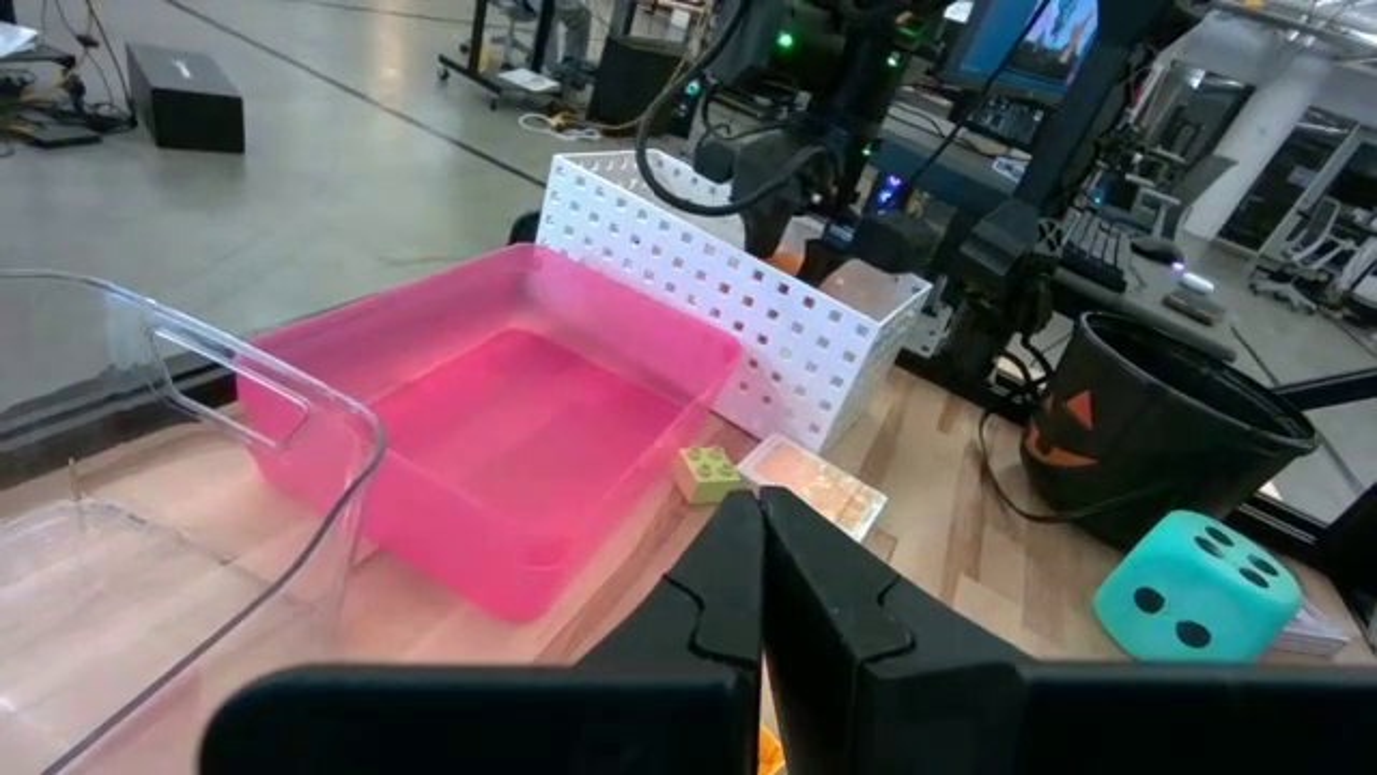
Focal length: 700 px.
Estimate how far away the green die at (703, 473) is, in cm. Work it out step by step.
True size ≈ 3.5 cm
Opposite edges: (678, 487), (727, 460)
Size in the image = √((727 − 678)² + (487 − 460)²) = 56 px
Distance from the camera = focal length × true size ÷ size in the image = 700 × 3.5 ÷ 56 = 43.8 cm
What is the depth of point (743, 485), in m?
0.442
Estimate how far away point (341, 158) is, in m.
3.130
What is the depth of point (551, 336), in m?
0.543
